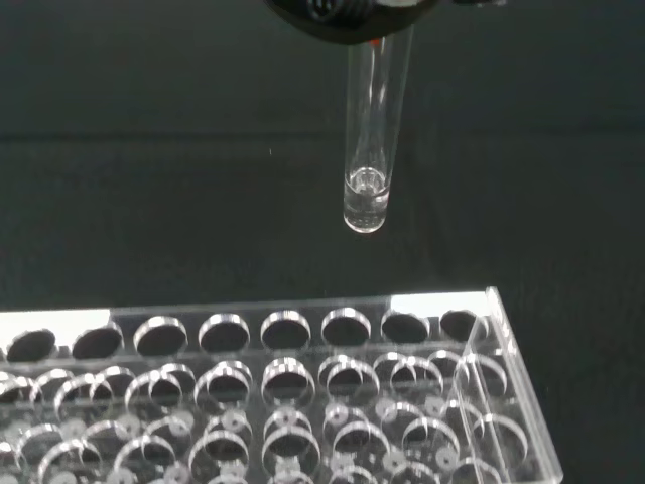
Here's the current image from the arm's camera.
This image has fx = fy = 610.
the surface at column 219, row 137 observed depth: 43.7 cm
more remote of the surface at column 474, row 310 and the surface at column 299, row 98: the surface at column 299, row 98
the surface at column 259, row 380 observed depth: 29.3 cm
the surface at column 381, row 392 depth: 28.7 cm
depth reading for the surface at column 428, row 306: 33.0 cm
